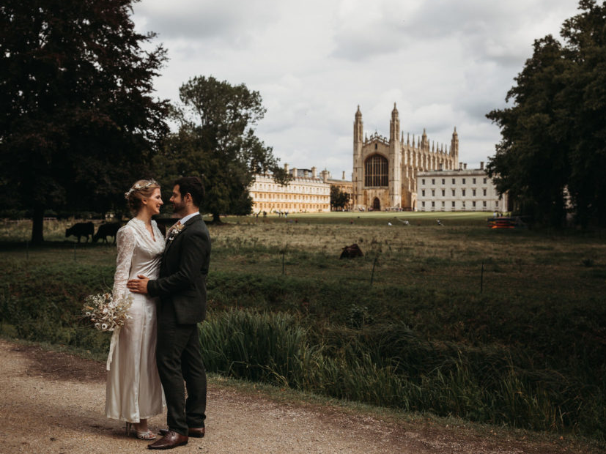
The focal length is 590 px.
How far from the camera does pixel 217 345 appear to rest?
844cm

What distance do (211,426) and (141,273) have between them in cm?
151

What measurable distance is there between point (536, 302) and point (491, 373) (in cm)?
253

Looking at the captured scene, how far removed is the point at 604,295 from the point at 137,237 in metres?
10.4

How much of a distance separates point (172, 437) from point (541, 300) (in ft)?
28.3

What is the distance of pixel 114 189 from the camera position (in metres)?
18.2

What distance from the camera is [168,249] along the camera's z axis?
439 centimetres

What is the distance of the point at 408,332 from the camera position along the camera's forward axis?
32.6ft

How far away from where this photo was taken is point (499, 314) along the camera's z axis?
10452 mm

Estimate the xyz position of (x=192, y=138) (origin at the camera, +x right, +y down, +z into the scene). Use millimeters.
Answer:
(-8737, -7028, 46134)

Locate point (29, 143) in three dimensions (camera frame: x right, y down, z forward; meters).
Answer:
(-7.89, -2.42, 16.83)

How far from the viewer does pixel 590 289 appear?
41.2 ft

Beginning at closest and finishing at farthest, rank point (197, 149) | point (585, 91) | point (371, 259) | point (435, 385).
point (435, 385) < point (371, 259) < point (585, 91) < point (197, 149)

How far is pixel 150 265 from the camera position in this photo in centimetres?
437

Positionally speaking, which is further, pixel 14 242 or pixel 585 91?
pixel 585 91

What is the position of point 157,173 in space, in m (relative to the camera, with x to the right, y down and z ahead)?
(-8.29, -3.04, 33.39)

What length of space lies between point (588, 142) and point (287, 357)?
79.0 feet

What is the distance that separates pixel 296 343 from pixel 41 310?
6524 mm

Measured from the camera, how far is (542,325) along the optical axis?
9941 millimetres

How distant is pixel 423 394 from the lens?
7803mm

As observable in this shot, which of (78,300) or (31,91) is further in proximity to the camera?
(31,91)

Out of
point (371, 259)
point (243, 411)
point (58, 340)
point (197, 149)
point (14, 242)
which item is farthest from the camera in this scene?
point (197, 149)
